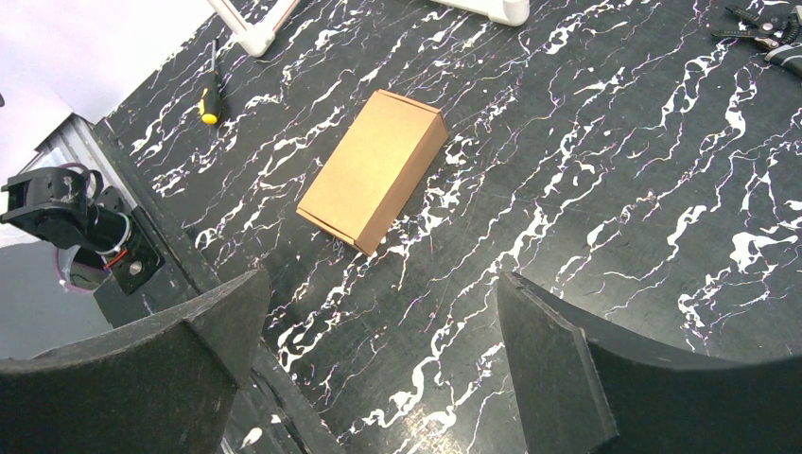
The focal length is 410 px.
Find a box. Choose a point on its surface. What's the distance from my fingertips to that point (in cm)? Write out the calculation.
Where the fingertips would meet: at (380, 279), depth ≈ 14.9 cm
Box: at (391, 144), depth ≈ 47.1 cm
Ahead = object depth − fingertip depth = 47.1 − 14.9 = 32.2 cm
Right of the fingertips ≈ -0.4 cm
Down from the fingertips ≈ -11.7 cm
Straight-line distance = √(ahead² + right² + down²) = √(32.2² + (-0.4)² + (-11.7)²) = 34.3 cm
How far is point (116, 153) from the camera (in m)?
0.692
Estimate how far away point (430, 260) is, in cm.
46.4
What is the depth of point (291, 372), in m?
0.465
